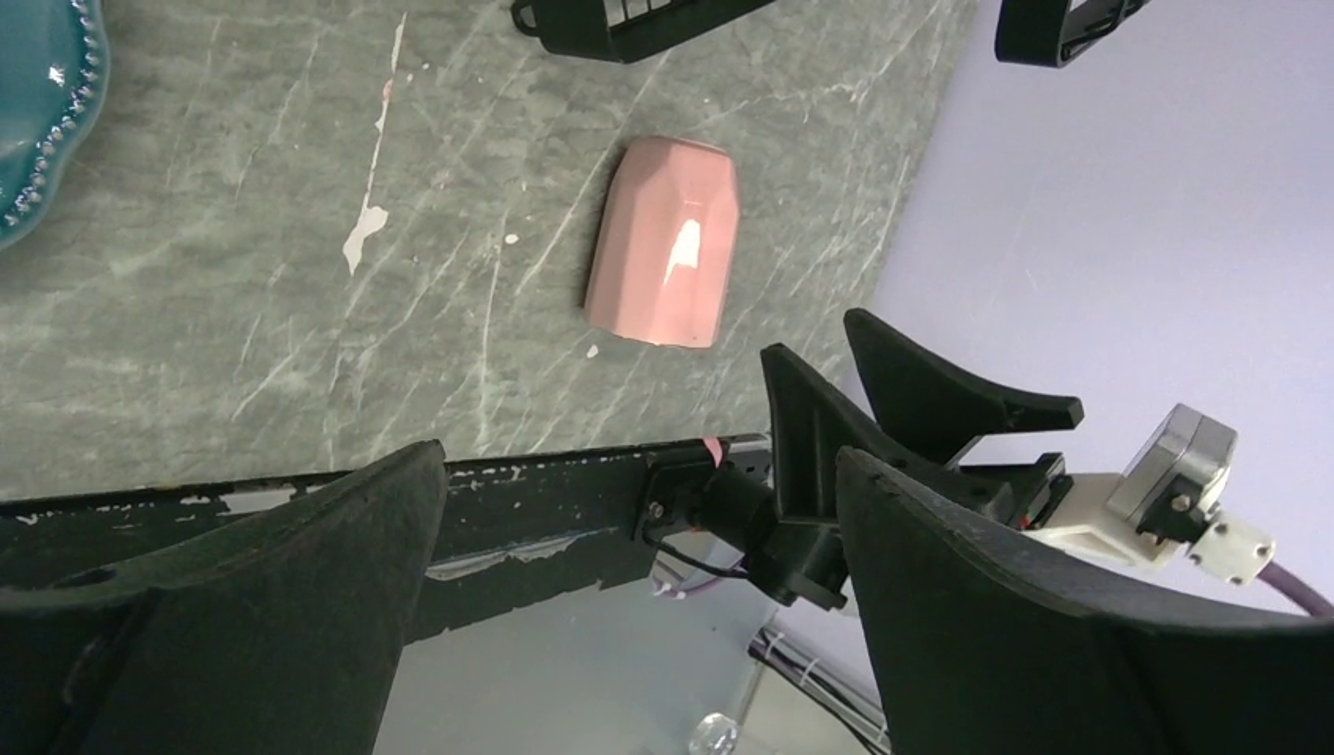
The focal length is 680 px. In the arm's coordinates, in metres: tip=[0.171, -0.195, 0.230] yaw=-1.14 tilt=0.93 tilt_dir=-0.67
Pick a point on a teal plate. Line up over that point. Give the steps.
Teal plate: pixel (52, 35)
Going straight down, the gripper lands at: (236, 250)
Error right in the image ≈ -0.040 m
Error up in the image ≈ 0.080 m
Image right, in the arm's axes = (cos(yaw), sin(yaw)) = (cos(-1.14), sin(-1.14)) = (0.418, -0.909)
Image up, in the arm's axes = (-sin(yaw), cos(yaw)) = (0.909, 0.418)
Move = error right × image right + error up × image up = -0.040 × (0.418, -0.909) + 0.080 × (0.909, 0.418) = (0.056, 0.070) m
Target = tip + move = (0.171, -0.195) + (0.056, 0.070) = (0.227, -0.125) m
Distance to move = √(0.056² + 0.070²) = 0.090 m
Lined up already (within 0.02 m)? 0.090 ≥ 0.02, so no
